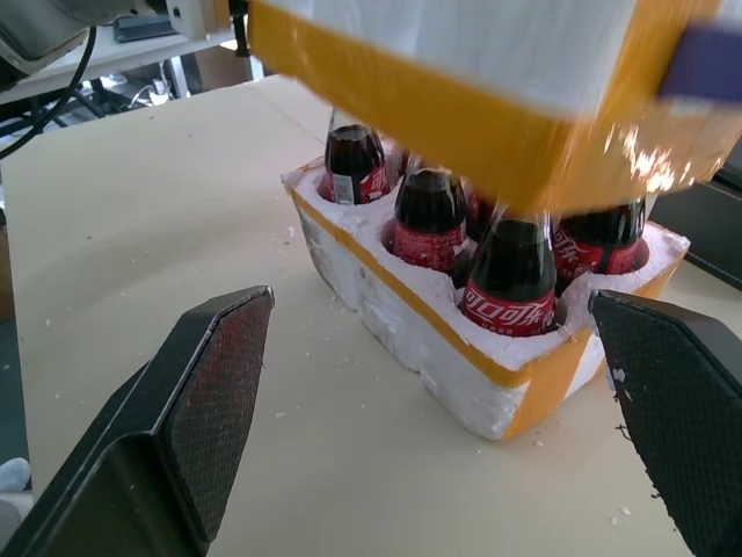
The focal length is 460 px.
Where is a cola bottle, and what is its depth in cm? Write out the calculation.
Position in the image: (508, 295)
Opposite edges: (472, 264), (556, 279)
Apparent size = sqrt((556 - 472)^2 + (279 - 264)^2) = 85 px
True size ≈ 4.5 cm
Depth = focal length * true size / apparent size = 460 * 4.5 / 85 = 24.4 cm
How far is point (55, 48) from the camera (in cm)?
29.3
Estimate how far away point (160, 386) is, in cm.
6.3
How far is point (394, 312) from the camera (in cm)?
31.2
